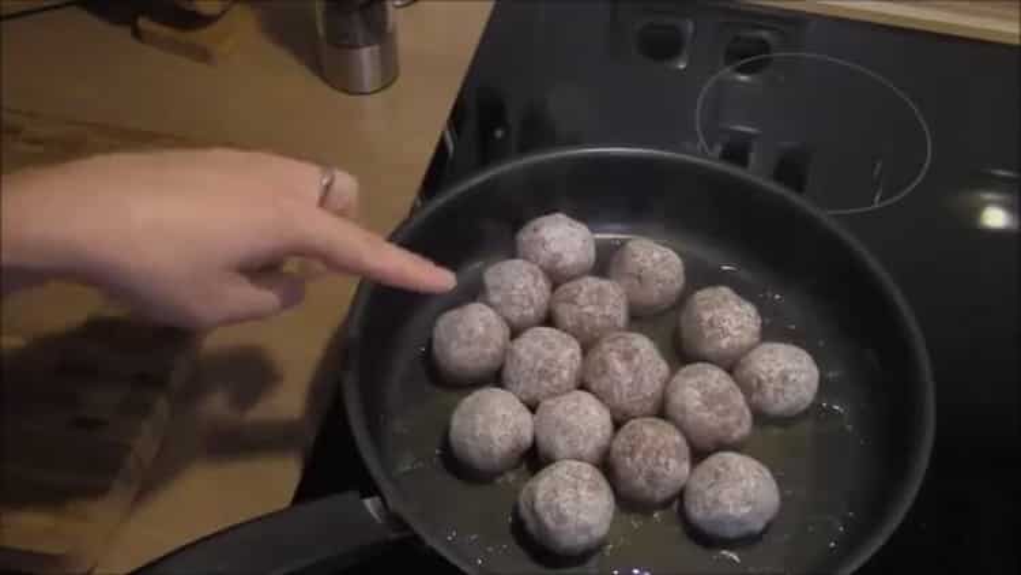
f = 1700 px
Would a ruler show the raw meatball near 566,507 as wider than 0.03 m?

yep

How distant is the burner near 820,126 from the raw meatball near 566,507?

~0.362 m

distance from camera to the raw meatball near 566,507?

I'd say 0.761 m.

